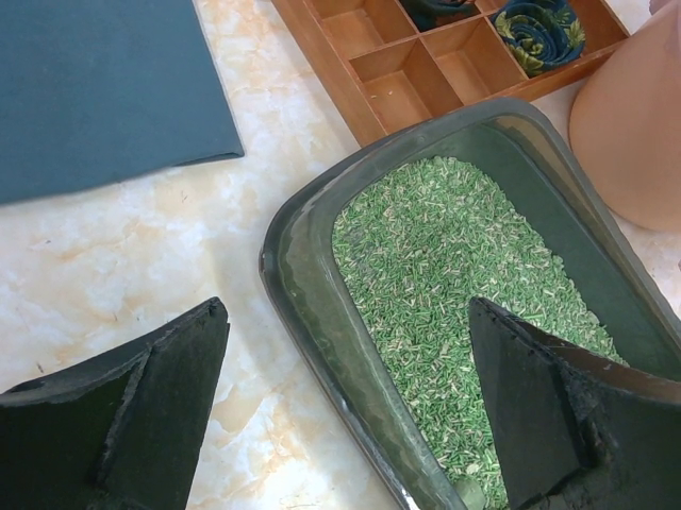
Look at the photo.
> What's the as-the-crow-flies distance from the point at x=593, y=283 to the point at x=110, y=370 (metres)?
0.381 metres
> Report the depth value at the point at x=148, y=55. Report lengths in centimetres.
35.3 centimetres
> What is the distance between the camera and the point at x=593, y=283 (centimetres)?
35.9 centimetres
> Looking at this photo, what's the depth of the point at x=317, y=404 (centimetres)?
32.0 centimetres
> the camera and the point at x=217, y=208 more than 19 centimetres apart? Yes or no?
yes
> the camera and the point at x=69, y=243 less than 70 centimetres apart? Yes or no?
yes
